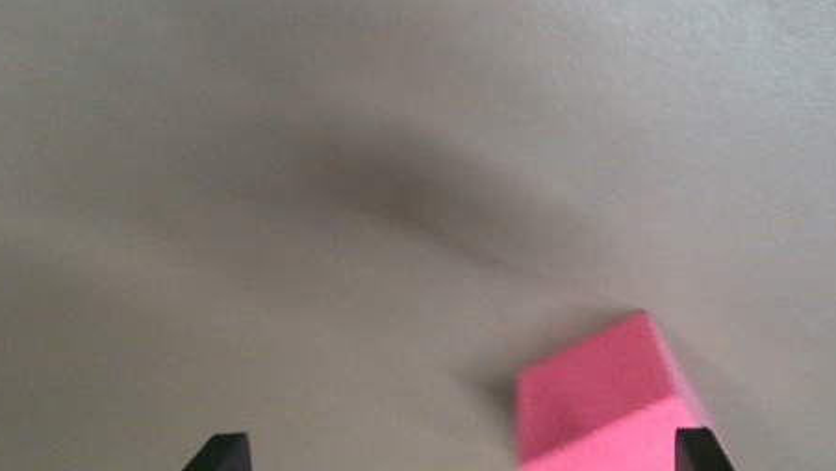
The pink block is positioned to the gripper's right.
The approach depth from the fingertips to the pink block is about 0.069 m.
